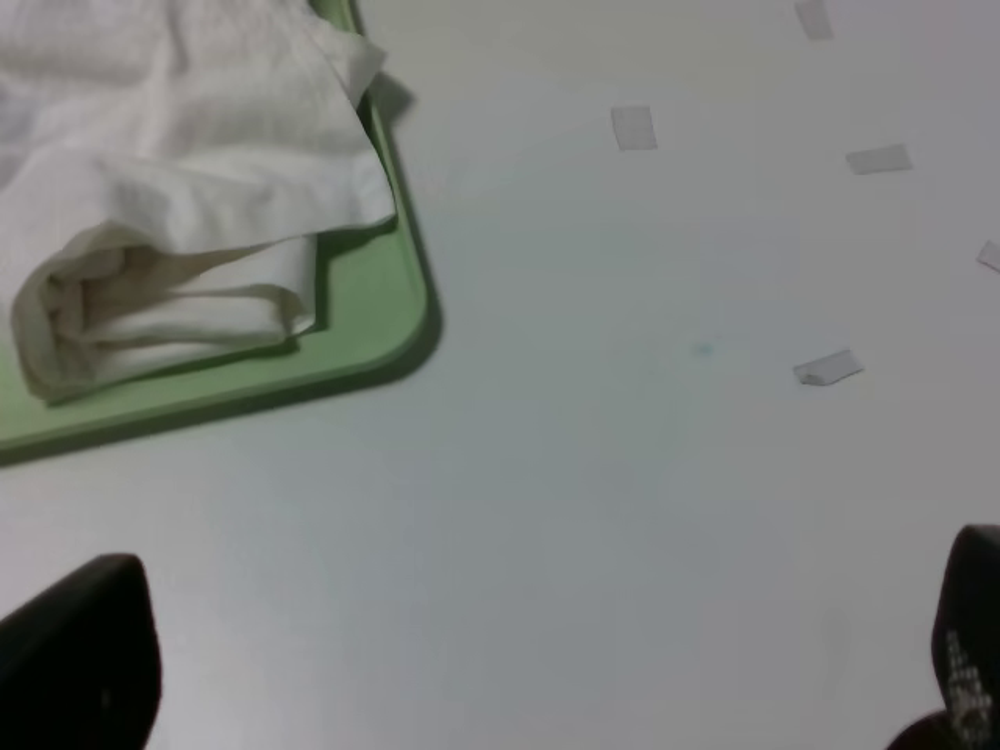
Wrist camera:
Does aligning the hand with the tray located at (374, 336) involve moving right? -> no
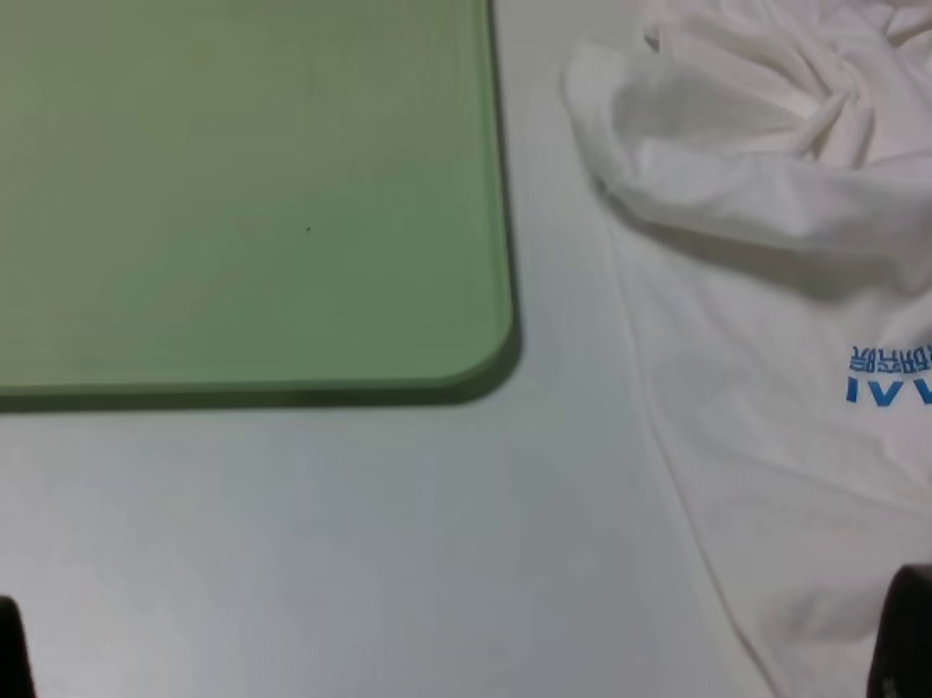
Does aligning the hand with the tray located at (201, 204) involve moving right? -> no
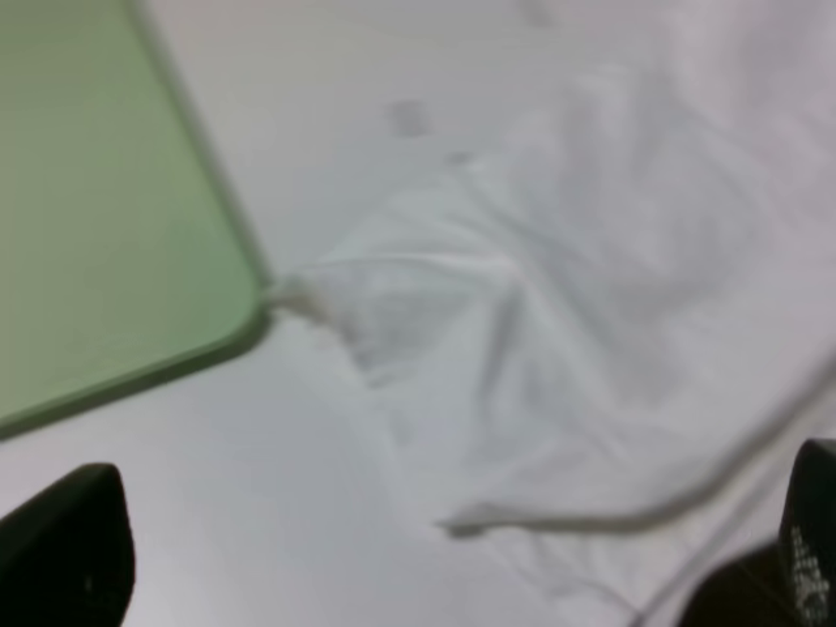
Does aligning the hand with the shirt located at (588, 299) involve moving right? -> yes
